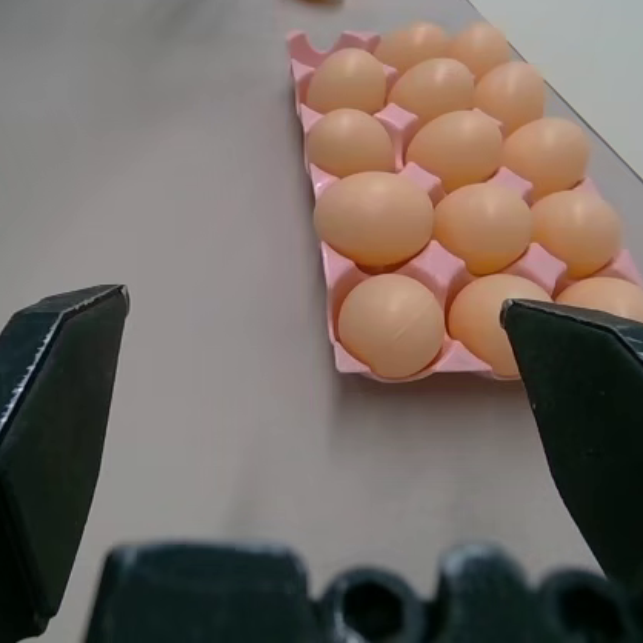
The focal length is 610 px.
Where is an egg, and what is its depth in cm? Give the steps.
Position in the image: (388, 326)
Opposite edges: (351, 291), (434, 357)
Span in pixels = √((434 - 351)² + (357 - 291)²) = 106 px
Physical span ≈ 3.9 cm
Depth = focal length · physical span / span in pixels = 610 · 3.9 / 106 = 22.4 cm
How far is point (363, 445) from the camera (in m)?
0.224
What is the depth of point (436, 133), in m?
0.289
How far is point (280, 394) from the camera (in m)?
0.235
